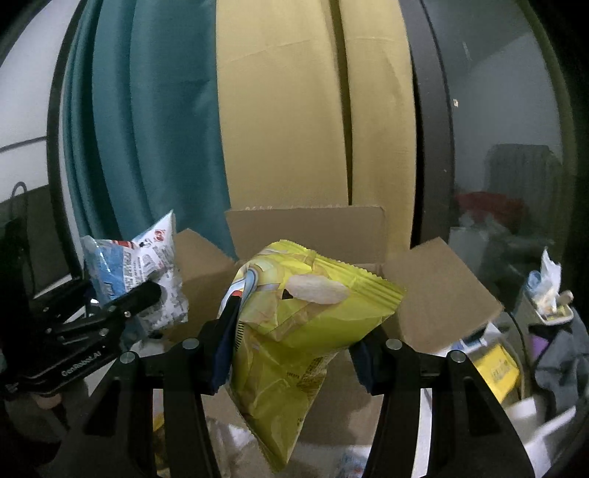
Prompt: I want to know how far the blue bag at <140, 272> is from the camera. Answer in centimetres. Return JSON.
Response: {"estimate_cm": 15.8}

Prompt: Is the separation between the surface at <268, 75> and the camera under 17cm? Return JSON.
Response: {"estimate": false}

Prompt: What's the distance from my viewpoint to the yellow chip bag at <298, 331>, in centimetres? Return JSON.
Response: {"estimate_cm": 8.3}

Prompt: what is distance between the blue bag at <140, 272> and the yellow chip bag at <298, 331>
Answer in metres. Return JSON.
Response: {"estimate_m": 0.150}

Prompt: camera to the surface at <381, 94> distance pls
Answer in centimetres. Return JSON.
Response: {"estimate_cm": 23.2}

